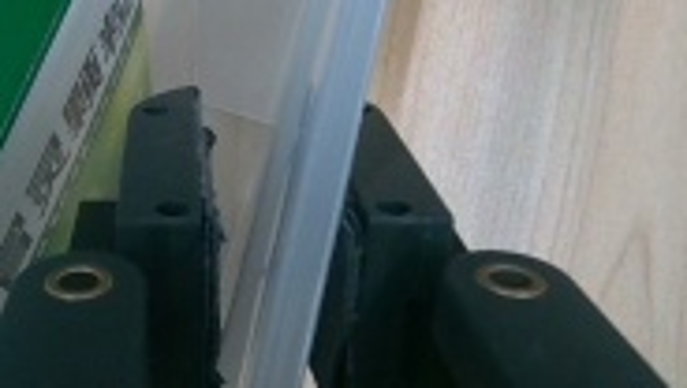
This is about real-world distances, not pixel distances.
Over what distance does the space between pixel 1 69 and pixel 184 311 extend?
36 mm

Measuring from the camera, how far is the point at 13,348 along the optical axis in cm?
6.4

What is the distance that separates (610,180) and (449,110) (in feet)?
0.12

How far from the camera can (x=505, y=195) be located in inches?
7.12

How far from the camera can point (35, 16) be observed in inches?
3.59

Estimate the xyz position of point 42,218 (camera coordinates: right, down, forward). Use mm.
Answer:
(-36, 3, 93)

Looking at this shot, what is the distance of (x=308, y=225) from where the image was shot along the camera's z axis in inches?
3.42

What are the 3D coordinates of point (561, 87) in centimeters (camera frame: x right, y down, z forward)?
(4.7, -2.4, 19.0)

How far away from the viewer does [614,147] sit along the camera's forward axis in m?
0.19

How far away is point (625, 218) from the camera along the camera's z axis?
0.605 feet

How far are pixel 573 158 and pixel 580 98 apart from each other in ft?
0.05

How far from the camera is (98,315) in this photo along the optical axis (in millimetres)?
69

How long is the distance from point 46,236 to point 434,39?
114 mm

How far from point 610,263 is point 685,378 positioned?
2.6 cm

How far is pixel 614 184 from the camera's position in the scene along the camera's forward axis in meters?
0.19

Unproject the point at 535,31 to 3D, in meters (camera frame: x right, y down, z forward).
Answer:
(0.042, -0.037, 0.192)

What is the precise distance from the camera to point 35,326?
0.07 meters
